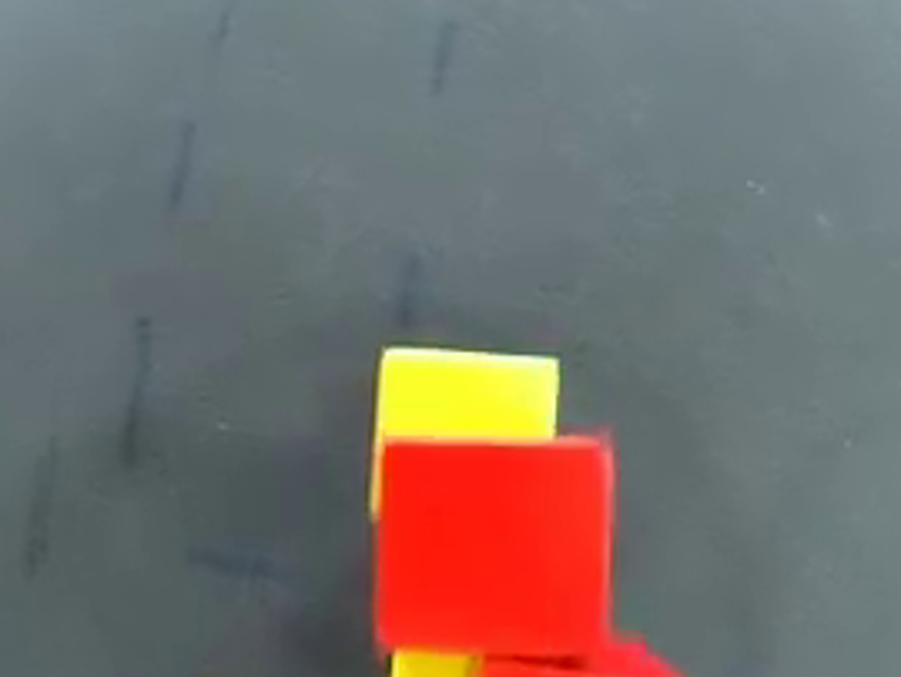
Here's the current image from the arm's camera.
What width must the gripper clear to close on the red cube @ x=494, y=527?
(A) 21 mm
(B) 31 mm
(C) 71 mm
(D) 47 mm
(B)

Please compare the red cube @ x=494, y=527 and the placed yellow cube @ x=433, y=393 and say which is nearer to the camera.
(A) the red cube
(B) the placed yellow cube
(A)

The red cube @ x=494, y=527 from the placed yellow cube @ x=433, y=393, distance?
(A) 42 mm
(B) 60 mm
(A)

